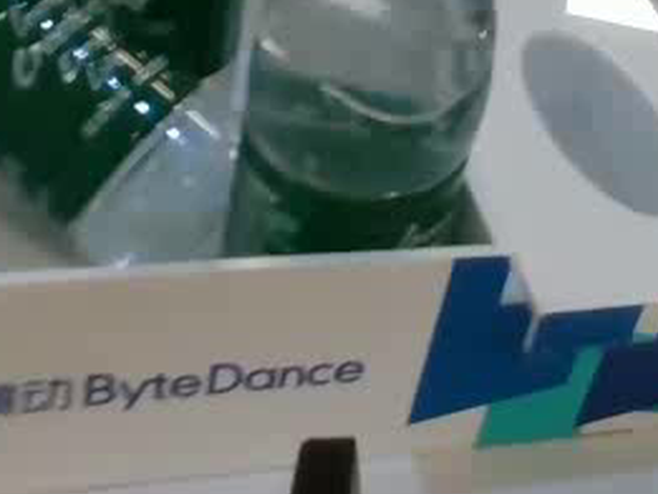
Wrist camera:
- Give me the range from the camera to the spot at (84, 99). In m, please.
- 0.429 m.
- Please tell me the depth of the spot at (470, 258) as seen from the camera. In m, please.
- 0.388 m.
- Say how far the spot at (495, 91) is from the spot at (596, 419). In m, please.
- 0.102 m.
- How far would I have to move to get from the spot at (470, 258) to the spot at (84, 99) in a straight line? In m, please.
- 0.120 m.
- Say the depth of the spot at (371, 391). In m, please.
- 0.417 m.
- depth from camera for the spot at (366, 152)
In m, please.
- 0.363 m.
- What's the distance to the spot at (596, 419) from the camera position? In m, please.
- 0.449 m.
